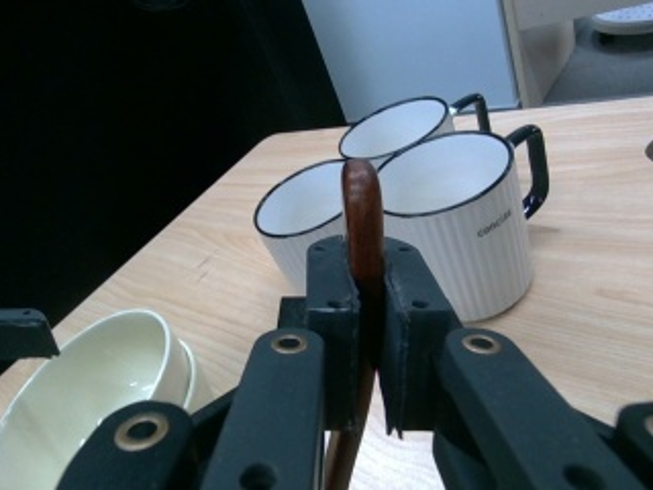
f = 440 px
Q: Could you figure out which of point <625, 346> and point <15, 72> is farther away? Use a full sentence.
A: Of point <625, 346> and point <15, 72>, the one sitting further away is point <15, 72>.
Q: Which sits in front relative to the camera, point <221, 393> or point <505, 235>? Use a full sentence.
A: In the depth comparison of point <221, 393> and point <505, 235>, the closer one is point <505, 235>.
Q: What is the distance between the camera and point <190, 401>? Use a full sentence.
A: Relative to the camera, point <190, 401> sits at a depth of 245mm.
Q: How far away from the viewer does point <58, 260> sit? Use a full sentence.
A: The range from the camera to point <58, 260> is 1234mm.
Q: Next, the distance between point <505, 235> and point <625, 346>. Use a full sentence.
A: Going straight from point <505, 235> to point <625, 346> covers 85mm.
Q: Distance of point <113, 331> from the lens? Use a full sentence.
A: The depth of point <113, 331> is 296mm.
